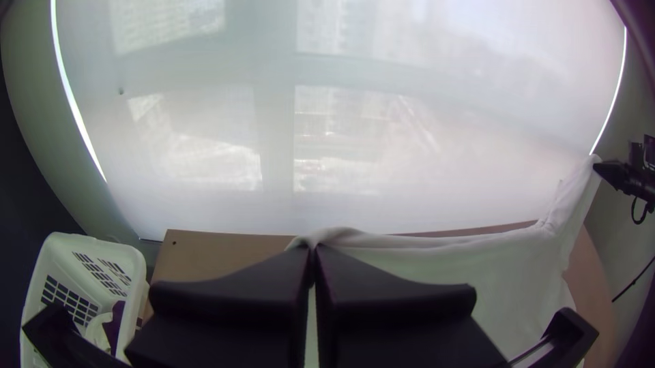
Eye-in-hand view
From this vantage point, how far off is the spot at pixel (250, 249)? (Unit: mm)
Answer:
337 millimeters
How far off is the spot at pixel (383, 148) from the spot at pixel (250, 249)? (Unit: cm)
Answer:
36.8 centimeters
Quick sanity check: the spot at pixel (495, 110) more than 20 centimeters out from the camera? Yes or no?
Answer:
yes
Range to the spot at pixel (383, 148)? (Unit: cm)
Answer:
52.4 centimeters
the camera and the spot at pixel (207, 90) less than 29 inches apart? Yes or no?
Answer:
yes
